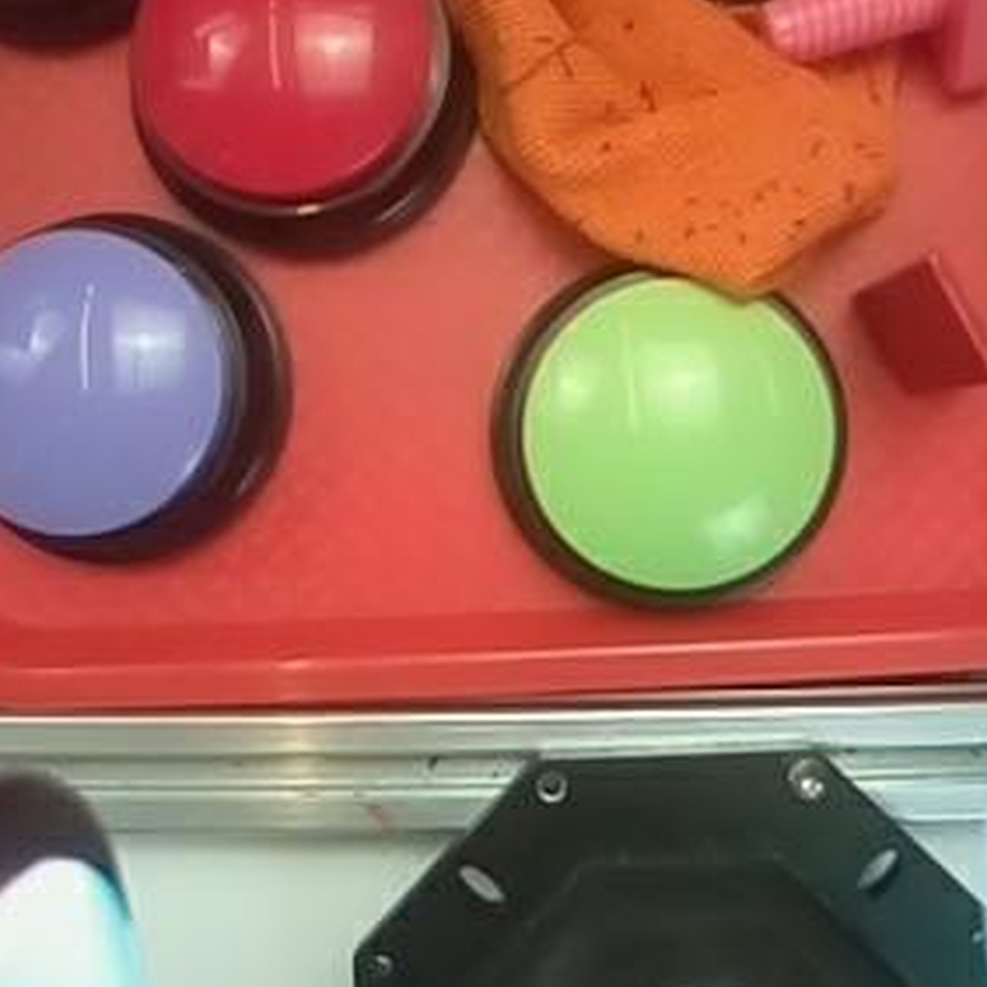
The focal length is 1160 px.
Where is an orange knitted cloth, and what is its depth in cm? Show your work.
Position in the image: (698, 155)
Endpoints: (453, 19), (879, 207)
Size in pixels = √((879 − 453)² + (207 − 19)²) = 466 px
True size ≈ 10.9 cm
Depth = focal length × true size / size in pixels = 1160 × 10.9 / 466 = 27.1 cm
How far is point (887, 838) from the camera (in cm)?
26.8
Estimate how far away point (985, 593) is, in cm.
29.3
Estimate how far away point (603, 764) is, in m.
0.28
